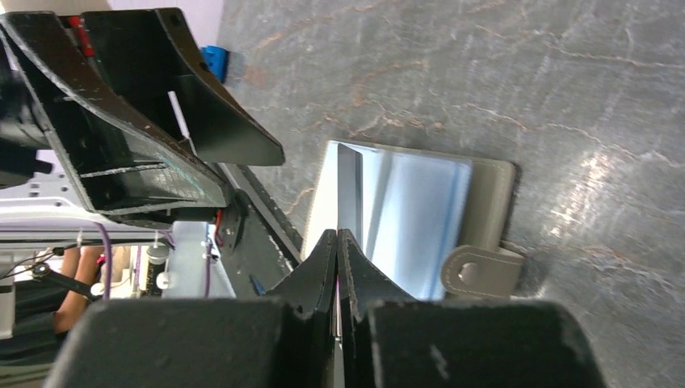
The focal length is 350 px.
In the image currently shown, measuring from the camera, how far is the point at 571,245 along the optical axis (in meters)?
0.14

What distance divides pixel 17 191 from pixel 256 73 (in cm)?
29.9

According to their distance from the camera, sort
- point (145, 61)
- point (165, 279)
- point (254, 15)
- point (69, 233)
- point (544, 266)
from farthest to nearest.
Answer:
point (165, 279) → point (69, 233) → point (254, 15) → point (145, 61) → point (544, 266)

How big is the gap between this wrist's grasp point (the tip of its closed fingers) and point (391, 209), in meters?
0.08

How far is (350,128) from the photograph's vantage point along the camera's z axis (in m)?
0.28

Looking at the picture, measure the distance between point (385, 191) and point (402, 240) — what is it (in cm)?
3.7

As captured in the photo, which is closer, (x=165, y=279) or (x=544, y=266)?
(x=544, y=266)

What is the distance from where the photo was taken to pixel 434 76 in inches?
8.28

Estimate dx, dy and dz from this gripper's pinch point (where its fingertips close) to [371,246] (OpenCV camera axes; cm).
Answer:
(2.1, 1.7, 8.3)

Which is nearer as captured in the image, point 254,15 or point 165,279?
point 254,15

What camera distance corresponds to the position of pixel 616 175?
0.437 ft

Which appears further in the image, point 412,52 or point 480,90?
point 412,52

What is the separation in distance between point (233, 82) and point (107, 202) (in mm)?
380

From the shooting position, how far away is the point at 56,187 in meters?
0.39

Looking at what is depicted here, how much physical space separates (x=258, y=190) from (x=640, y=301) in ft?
1.21

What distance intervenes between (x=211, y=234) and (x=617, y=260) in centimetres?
52.3

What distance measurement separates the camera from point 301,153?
13.33 inches

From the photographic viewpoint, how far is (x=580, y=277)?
0.14 metres

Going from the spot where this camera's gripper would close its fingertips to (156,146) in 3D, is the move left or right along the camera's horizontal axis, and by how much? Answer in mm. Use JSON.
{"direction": "left", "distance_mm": 88}

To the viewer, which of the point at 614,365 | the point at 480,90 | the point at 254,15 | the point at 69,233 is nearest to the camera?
the point at 614,365

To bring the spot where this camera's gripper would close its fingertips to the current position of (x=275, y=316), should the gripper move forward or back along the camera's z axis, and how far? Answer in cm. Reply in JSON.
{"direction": "back", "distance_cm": 11.6}

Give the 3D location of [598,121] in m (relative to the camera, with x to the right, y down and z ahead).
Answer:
(0.104, -0.030, 0.139)

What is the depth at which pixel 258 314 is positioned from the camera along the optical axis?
0.107 feet

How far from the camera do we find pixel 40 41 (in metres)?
0.16

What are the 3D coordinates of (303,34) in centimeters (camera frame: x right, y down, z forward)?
(-3.8, -16.3, 35.3)

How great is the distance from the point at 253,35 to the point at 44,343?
4.654 feet

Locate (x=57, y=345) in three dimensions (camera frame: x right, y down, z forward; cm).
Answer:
(-103.4, 54.8, 126.2)
